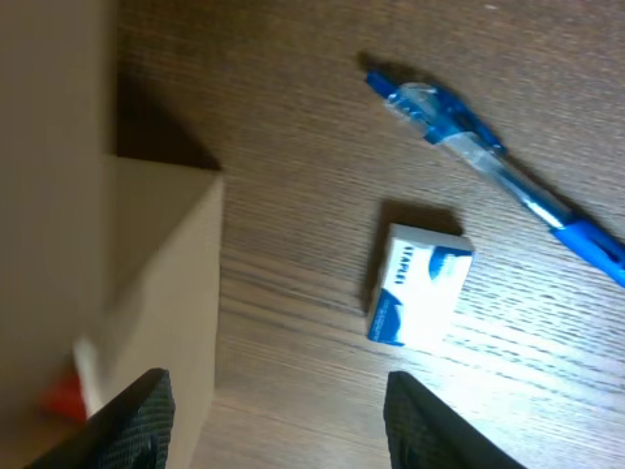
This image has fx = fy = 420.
Is it the spot at <486, 429> or the spot at <262, 111> that's farther from the camera? Reply in plain English.
Answer:
The spot at <486, 429> is further away.
Is it the spot at <469, 123> or the spot at <580, 298> that's farther from the camera? Reply in plain English.
Answer:
The spot at <580, 298> is further away.
Is it the spot at <241, 417> or the spot at <360, 60> that's farther from the camera? Reply in plain English.
Answer:
The spot at <241, 417> is further away.
